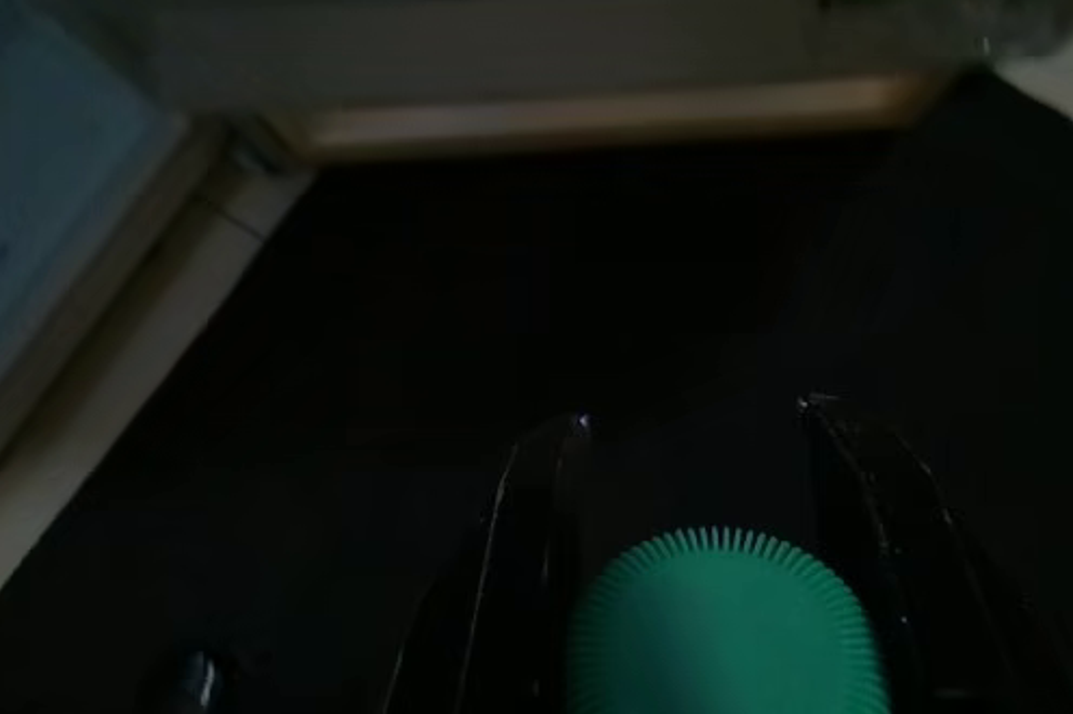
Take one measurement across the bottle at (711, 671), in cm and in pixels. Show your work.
Physical size ≈ 2.6 cm
Opposite edges: (567, 671), (883, 671)
Size in pixels = 883 - 567 = 316 px
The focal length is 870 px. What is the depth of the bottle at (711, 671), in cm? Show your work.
Depth = focal length × physical size / size in pixels = 870 × 2.6 / 316 = 7.2 cm
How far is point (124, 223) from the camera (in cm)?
61.2
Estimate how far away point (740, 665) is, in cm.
6.9
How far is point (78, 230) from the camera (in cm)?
58.9
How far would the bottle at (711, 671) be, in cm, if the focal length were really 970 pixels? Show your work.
Depth = focal length × physical size / size in pixels = 970 × 2.6 / 316 = 8.0 cm
